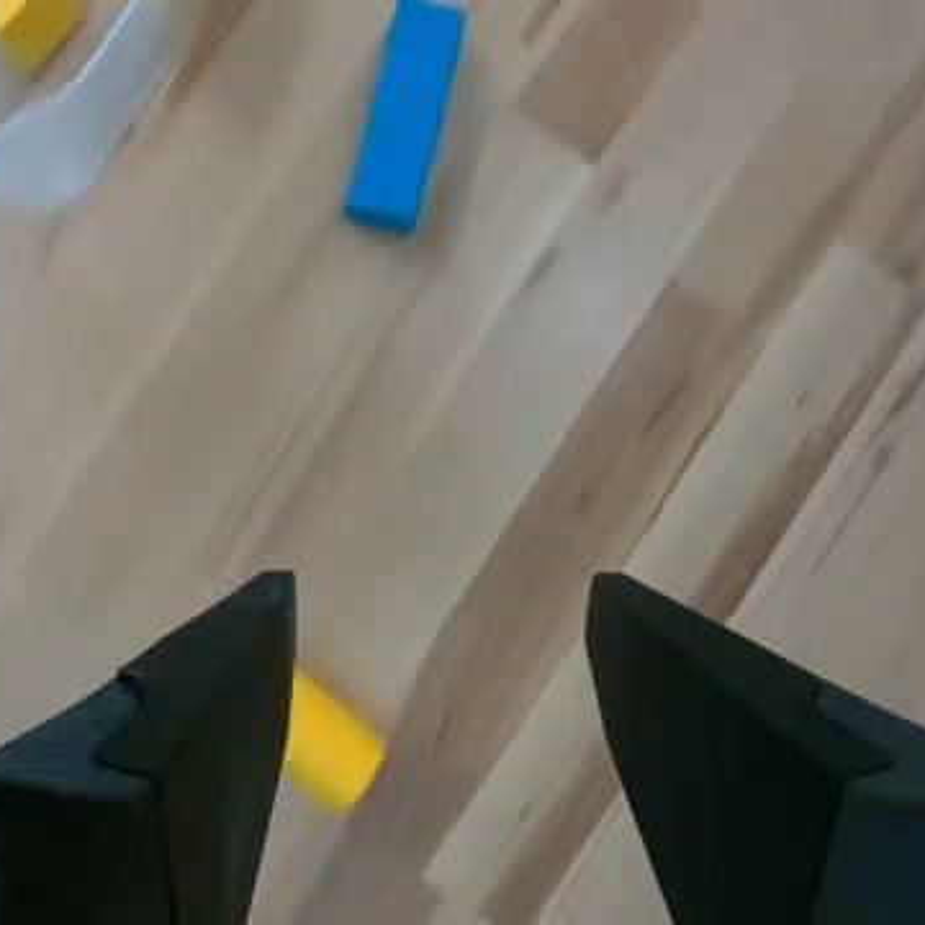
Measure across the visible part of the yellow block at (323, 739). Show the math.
Actual size: about 2.9 cm
Endpoints: (291, 780), (347, 710)
Size in the image = sqrt((347 - 291)^2 + (780 - 710)^2) = 90 px
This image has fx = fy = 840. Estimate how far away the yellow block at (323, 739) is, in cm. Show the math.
Depth = focal length * actual size / size in the image = 840 * 2.9 / 90 = 27.1 cm
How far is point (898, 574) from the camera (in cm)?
30.9
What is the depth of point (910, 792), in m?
0.057
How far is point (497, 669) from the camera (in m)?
0.301
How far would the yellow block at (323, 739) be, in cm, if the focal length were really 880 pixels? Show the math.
Depth = focal length * actual size / size in the image = 880 * 2.9 / 90 = 28.4 cm
